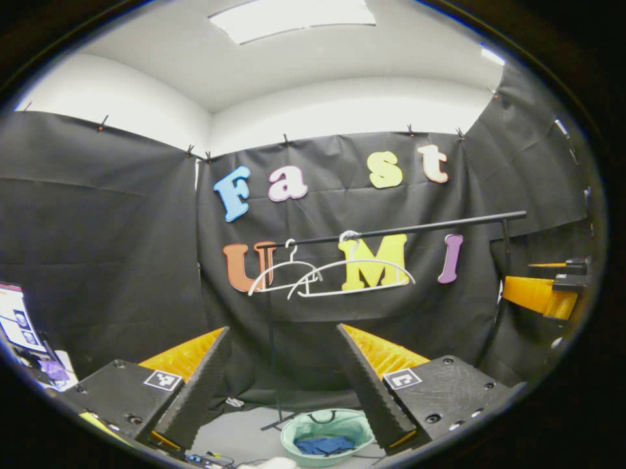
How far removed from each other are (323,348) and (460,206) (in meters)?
1.07

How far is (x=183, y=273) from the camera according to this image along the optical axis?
916 millimetres

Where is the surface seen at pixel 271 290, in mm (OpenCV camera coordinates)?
(-201, 319, 985)

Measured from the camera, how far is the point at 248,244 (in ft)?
3.47

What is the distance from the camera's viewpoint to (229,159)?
112.9 centimetres

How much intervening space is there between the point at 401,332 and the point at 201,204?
1.35 metres

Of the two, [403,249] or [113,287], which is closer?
[113,287]

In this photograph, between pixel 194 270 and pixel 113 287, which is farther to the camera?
pixel 194 270

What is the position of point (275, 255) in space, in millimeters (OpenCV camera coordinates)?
(-188, 118, 1034)

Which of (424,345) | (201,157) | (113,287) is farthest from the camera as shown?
(201,157)

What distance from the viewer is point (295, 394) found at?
2.760 feet

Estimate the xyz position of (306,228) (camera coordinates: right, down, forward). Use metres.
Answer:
(-0.030, -0.031, 1.023)

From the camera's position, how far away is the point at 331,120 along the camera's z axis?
1.39 m

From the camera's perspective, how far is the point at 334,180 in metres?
1.05

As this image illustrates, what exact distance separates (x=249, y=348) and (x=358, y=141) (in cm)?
146.6

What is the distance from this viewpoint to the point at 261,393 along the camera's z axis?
840 millimetres

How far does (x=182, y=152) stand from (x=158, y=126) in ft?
1.86

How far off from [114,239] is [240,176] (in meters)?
0.77

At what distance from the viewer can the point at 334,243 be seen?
3.254 ft

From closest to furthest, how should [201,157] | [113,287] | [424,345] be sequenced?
[113,287] → [424,345] → [201,157]

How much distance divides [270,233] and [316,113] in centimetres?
122.8

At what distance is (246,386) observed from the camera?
2.849 feet
